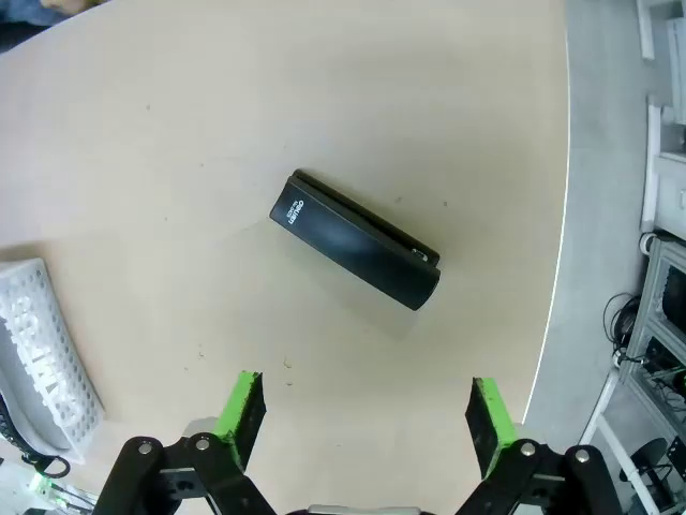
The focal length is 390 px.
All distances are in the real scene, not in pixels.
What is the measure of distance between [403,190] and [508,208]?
79 mm

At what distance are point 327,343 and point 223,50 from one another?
0.237 metres

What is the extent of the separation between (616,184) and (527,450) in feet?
3.768

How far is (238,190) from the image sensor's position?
0.268 metres

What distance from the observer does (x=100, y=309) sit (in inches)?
12.28

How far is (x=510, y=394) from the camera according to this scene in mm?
325

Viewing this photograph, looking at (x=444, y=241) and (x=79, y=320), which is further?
(x=79, y=320)

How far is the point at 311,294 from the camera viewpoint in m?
0.295

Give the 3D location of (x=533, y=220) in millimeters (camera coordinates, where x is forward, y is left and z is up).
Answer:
(265, -142, 34)

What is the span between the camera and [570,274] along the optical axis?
1020 mm

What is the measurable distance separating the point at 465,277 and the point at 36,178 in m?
0.384

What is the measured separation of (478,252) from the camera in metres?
0.276

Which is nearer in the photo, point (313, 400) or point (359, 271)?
point (359, 271)

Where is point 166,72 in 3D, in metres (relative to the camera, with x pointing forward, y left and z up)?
(0.237, 0.129, 0.141)

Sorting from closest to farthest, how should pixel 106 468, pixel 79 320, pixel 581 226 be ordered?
pixel 79 320 → pixel 106 468 → pixel 581 226

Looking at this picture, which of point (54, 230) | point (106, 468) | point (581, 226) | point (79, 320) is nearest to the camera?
point (54, 230)

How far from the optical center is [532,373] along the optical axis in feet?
1.040

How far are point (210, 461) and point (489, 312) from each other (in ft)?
0.840

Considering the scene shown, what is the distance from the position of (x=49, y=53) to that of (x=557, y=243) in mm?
455

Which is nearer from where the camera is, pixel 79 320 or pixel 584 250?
pixel 79 320

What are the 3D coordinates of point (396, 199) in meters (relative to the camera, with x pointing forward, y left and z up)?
(0.265, -0.037, 0.046)

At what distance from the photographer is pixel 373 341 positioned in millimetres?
308

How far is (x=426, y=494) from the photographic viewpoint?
0.385 m
